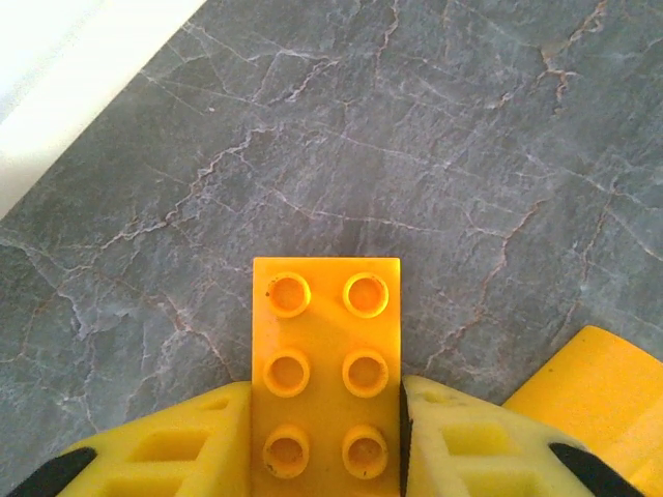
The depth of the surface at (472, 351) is 95 millimeters.
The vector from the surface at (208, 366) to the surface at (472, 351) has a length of 62 millimeters.
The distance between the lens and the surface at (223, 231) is 98 millimeters.
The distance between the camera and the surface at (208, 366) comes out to 97 millimeters.
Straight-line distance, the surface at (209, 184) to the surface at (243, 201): 9 millimeters.
